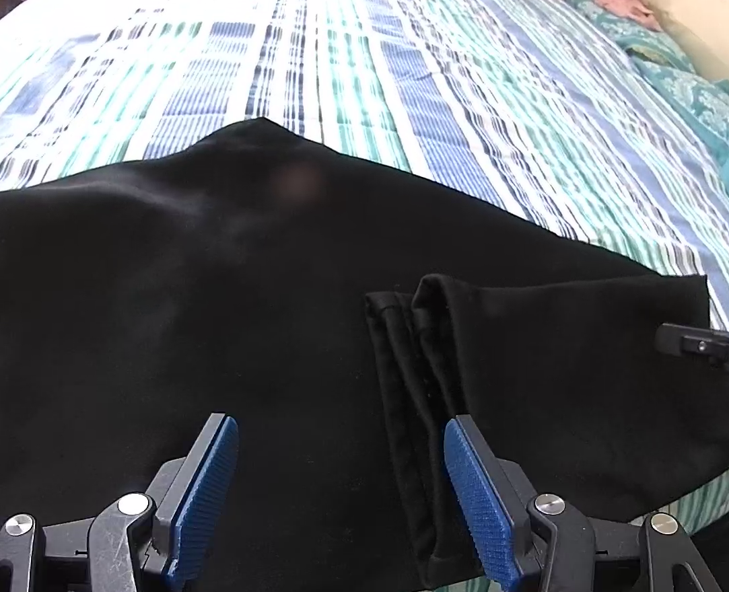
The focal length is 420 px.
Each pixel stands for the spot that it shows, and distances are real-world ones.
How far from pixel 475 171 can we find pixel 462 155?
2.2 centimetres

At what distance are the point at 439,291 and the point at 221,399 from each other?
0.107 m

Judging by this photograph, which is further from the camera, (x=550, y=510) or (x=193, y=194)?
(x=193, y=194)

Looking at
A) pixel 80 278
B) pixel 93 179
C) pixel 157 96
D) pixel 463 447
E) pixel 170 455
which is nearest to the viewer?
pixel 463 447

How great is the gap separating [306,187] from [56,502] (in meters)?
0.197

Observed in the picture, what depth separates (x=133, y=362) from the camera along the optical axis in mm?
154

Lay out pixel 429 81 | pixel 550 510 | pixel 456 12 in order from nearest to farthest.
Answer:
pixel 550 510
pixel 429 81
pixel 456 12

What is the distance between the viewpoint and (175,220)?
0.615ft

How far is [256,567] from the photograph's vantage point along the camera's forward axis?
123mm

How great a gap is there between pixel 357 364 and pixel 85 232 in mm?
145

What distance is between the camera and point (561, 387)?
0.617ft

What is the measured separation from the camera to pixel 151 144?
0.256 metres

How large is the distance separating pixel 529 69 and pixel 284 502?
2.213 ft

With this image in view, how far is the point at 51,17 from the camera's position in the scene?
0.406 meters

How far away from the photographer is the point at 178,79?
1.045ft

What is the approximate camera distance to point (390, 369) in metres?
0.181

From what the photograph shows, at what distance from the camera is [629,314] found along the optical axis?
8.72 inches

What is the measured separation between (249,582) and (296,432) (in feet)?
0.208

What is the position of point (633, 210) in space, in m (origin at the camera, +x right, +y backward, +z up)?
(0.286, -0.368, 0.093)

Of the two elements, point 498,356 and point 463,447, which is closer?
point 463,447

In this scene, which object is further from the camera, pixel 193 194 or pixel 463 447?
pixel 193 194

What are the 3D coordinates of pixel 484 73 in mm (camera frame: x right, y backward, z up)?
(160, -473, 291)

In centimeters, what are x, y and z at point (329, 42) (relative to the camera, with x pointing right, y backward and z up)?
(-3.6, -41.9, 29.7)
